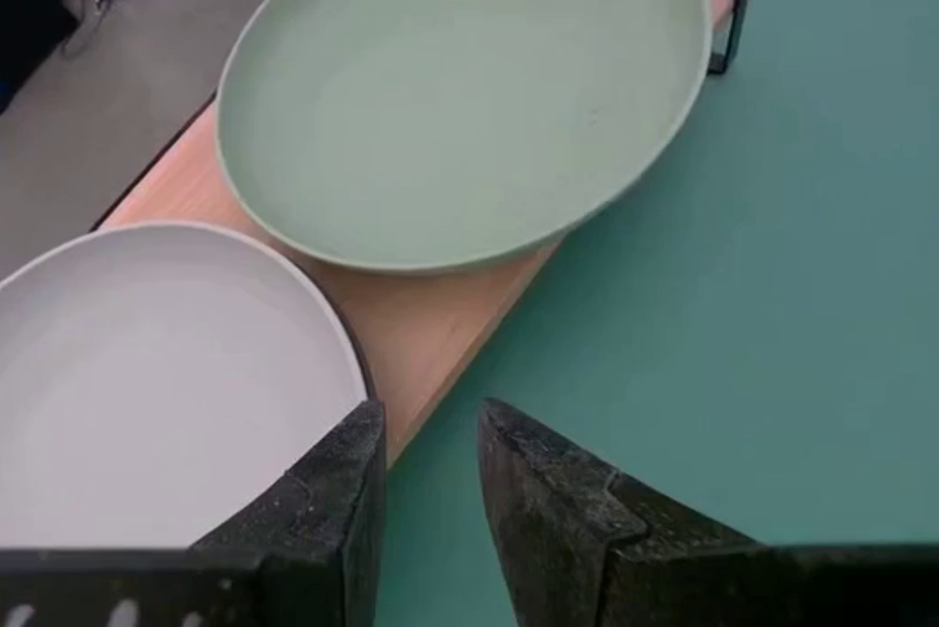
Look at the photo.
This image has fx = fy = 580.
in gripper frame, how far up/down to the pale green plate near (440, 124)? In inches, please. up 2.1 inches
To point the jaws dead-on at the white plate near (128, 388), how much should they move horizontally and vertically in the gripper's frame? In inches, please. left 4.9 inches, down 2.2 inches
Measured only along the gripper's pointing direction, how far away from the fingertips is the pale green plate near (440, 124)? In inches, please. ~7.3 inches
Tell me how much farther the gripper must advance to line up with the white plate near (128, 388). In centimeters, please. ~13.5 centimeters
